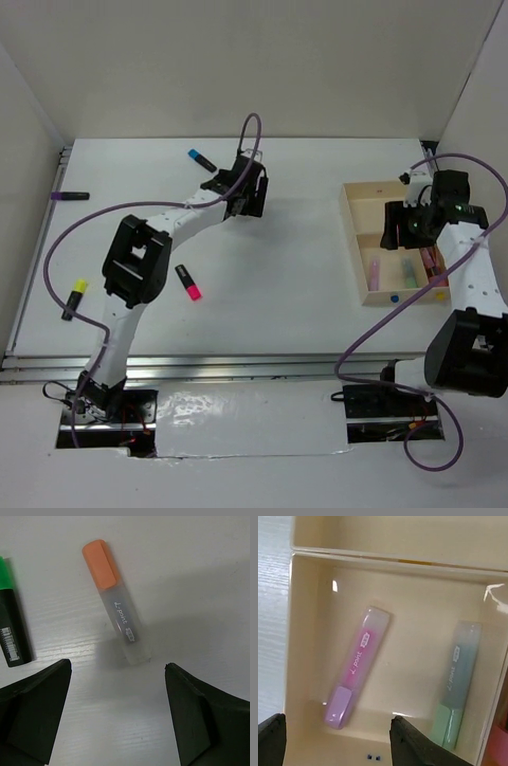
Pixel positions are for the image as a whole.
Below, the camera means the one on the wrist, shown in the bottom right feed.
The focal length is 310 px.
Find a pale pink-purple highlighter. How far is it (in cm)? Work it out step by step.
Position in the image: (354, 667)
Edges: (331, 727), (381, 610)
Size in the image = √((381 − 331)² + (727 − 610)²) = 127 px
Real size ≈ 12.0 cm
Distance from the camera = focal length × real size / size in the image = 310 × 12.0 / 127 = 29.3 cm
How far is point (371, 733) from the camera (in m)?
0.302
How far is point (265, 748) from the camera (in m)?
0.114
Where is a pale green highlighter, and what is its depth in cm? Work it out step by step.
Position in the image: (454, 684)
Edges: (446, 683), (469, 688)
Size in the image = √((469 − 446)² + (688 − 683)²) = 24 px
Real size ≈ 1.9 cm
Distance from the camera = focal length × real size / size in the image = 310 × 1.9 / 24 = 24.5 cm
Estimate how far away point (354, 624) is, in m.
0.276
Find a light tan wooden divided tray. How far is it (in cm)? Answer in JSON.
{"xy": [405, 562], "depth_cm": 19.4}
